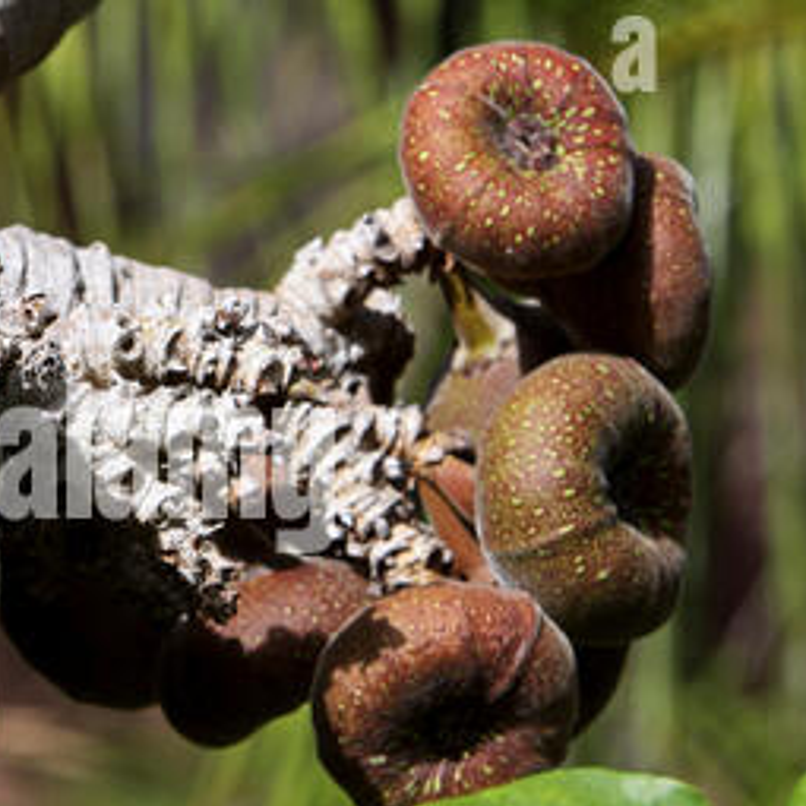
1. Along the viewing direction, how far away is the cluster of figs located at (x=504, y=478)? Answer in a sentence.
The cluster of figs located at (x=504, y=478) has a depth from the camera of 0.441 metres.
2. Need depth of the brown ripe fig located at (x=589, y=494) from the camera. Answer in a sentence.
The distance between the lens and the brown ripe fig located at (x=589, y=494) is 0.442 metres.
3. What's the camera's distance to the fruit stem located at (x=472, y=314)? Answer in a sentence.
From where the picture was taken, the fruit stem located at (x=472, y=314) is about 0.473 metres away.
